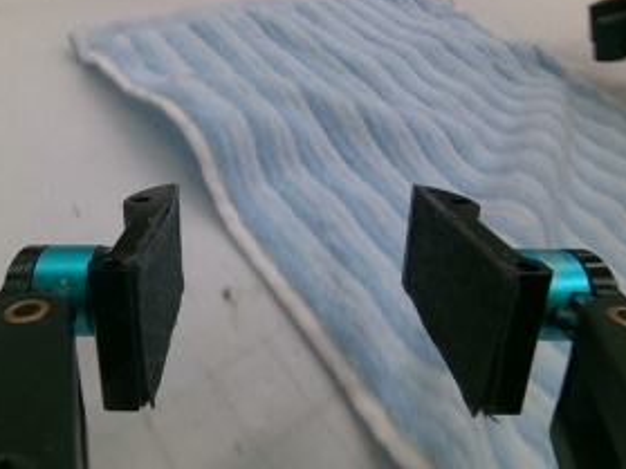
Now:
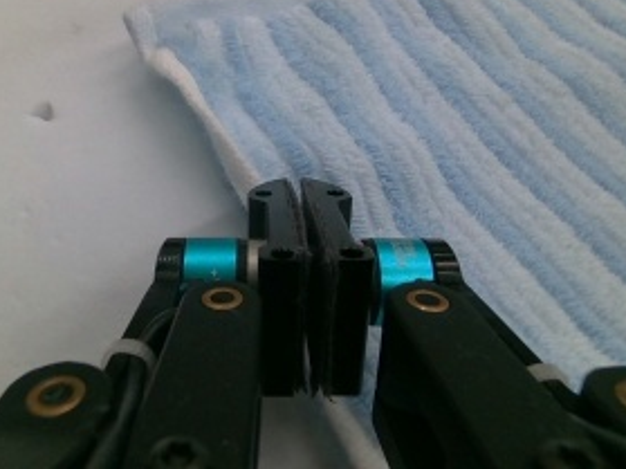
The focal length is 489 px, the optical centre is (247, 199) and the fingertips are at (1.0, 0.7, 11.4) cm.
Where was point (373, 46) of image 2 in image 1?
[231, 47]
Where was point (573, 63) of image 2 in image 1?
[349, 54]
